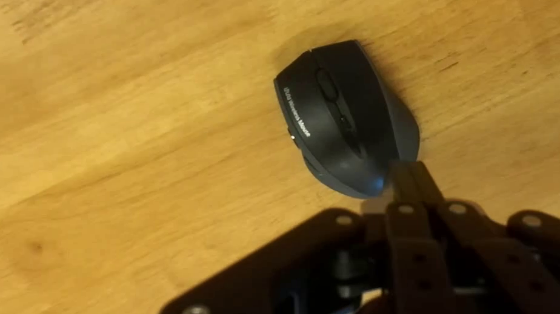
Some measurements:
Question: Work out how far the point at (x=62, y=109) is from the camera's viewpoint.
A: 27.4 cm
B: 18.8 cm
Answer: A: 27.4 cm

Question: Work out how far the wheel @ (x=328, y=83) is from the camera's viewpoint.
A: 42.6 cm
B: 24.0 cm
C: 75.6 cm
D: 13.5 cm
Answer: B: 24.0 cm

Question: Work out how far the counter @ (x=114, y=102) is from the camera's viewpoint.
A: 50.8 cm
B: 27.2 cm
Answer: B: 27.2 cm

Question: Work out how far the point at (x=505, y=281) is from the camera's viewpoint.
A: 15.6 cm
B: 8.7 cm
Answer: B: 8.7 cm

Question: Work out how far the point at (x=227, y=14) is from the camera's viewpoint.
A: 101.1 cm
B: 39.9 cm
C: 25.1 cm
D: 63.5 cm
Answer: C: 25.1 cm

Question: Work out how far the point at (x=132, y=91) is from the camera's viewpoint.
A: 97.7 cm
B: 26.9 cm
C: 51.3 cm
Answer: B: 26.9 cm

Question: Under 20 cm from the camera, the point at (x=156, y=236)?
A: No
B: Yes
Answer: A: No

